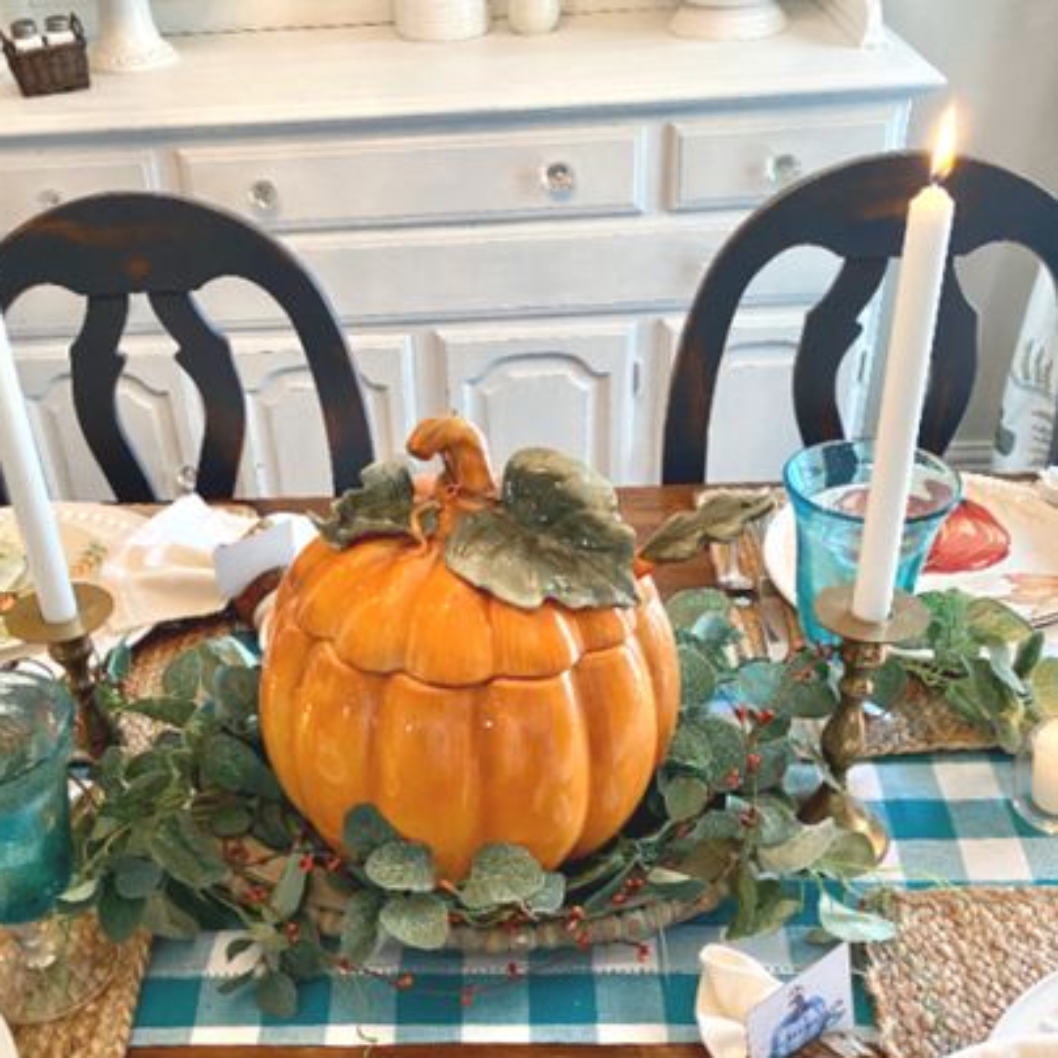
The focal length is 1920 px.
Distance (the spot at pixel 456,836, the brass candlestick holder at 852,703): 0.228m
the brass candlestick holder at 852,703 distance from lens: 1.039m
depth to the white pillar candle at 904,383: 0.953m
distance from camera to the spot at pixel 119,949: 1.078m
